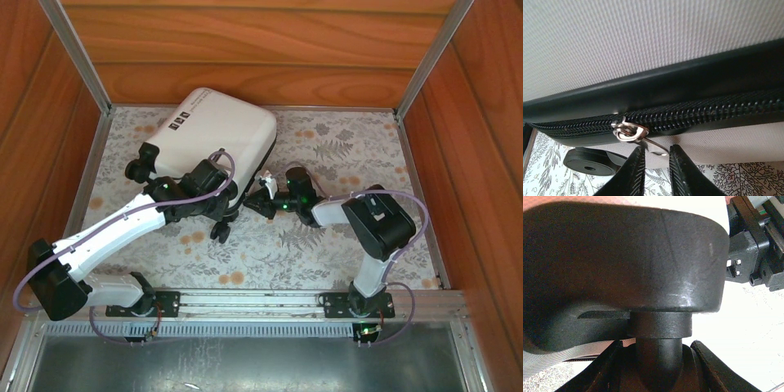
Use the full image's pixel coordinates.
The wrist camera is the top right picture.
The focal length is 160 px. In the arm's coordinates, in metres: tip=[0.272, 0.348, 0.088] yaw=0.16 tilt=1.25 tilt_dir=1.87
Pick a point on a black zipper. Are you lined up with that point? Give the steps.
Black zipper: pixel (706, 112)
Where the gripper would land if it went straight down: (657, 152)
Error right in the picture: about 0.034 m
Error up in the picture: about -0.005 m (measured in the arm's xy plane; from this camera angle, the point appears above the landing spot)
Picture right, in the arm's axes = (cos(yaw), sin(yaw)) = (cos(0.16), sin(0.16)) = (0.987, 0.159)
Picture up, in the arm's axes = (-sin(yaw), cos(yaw)) = (-0.159, 0.987)
Move = error right * picture right + error up * picture up = 0.034 * (0.987, 0.159) + (-0.005) * (-0.159, 0.987) = (0.034, 0.000) m
Target = tip + move = (0.272, 0.348) + (0.034, 0.000) = (0.306, 0.348) m
Distance to move = sqrt(0.034^2 + 0.000^2) = 0.034 m
Lined up (within 0.02 m)? 0.034 >= 0.02, so no
